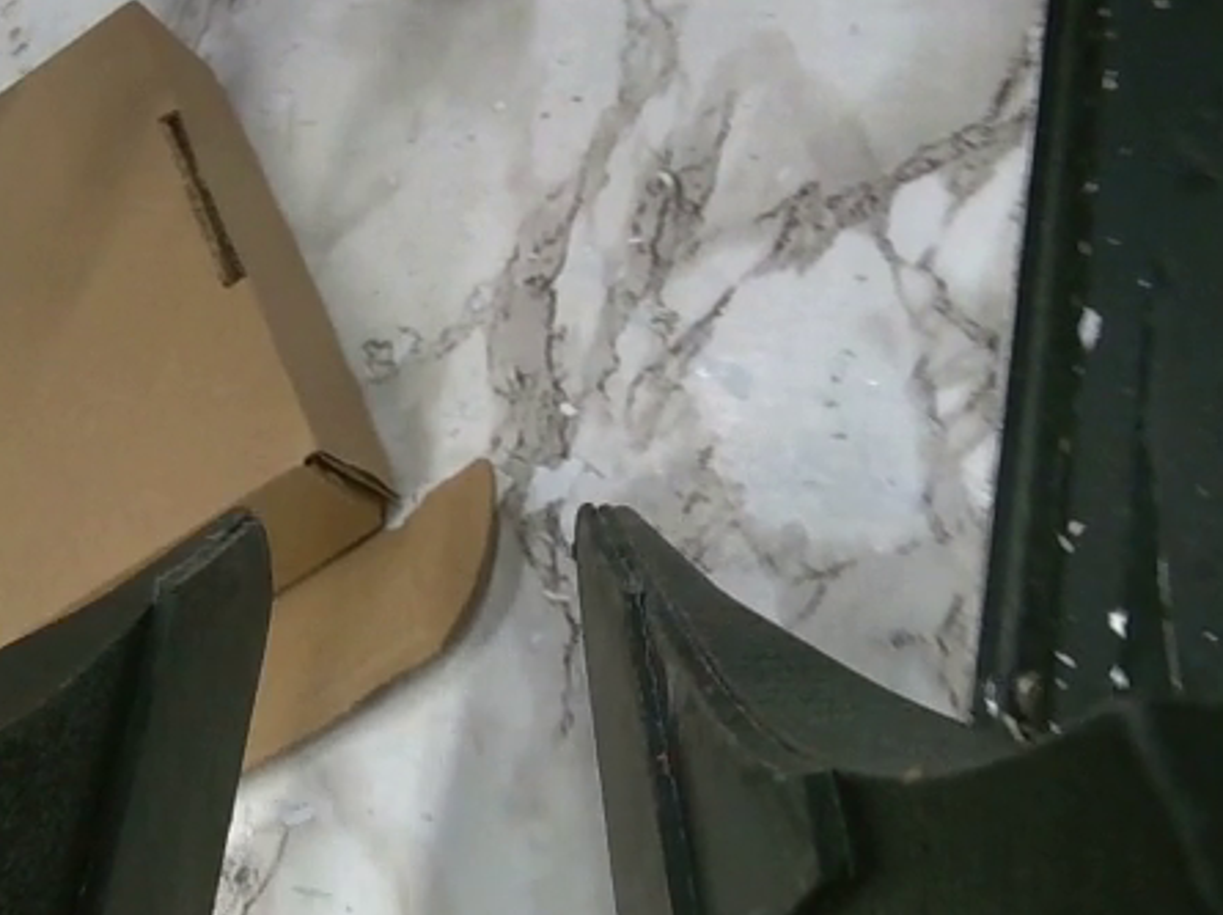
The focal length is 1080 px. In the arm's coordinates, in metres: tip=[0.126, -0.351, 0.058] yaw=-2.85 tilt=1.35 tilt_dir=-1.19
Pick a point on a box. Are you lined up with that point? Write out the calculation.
Box: at (53, 347)
Going straight down, the gripper lands at: (531, 612)
Gap right in the picture ~ -0.085 m
Gap up in the picture ~ 0.052 m
Picture right, in the arm's axes = (cos(yaw), sin(yaw)) = (cos(-2.85), sin(-2.85)) = (-0.958, -0.287)
Picture up, in the arm's axes = (-sin(yaw), cos(yaw)) = (0.287, -0.958)
Move = gap right * picture right + gap up * picture up = -0.085 * (-0.958, -0.287) + 0.052 * (0.287, -0.958) = (0.096, -0.025) m
New position = tip + move = (0.126, -0.351) + (0.096, -0.025) = (0.222, -0.376) m
Distance to move = sqrt(0.096**2 + (-0.025)**2) = 0.099 m
Lined up (within 0.02 m)? 0.099 >= 0.02, so no
